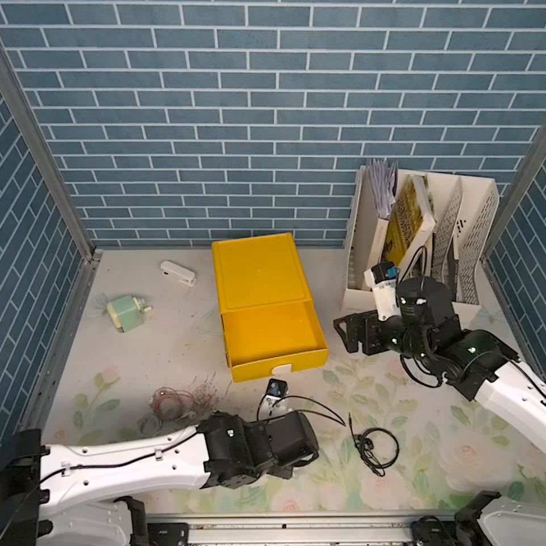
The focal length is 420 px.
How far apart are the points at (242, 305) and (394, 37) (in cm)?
61.2
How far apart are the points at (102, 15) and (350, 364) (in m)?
0.894
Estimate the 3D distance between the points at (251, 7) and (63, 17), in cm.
36.4
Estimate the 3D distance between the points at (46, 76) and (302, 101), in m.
0.551
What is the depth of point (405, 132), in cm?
98.9
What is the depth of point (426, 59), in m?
0.862
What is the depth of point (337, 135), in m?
0.992
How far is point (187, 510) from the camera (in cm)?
79.5
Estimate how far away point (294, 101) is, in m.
0.928
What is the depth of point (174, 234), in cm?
124.2
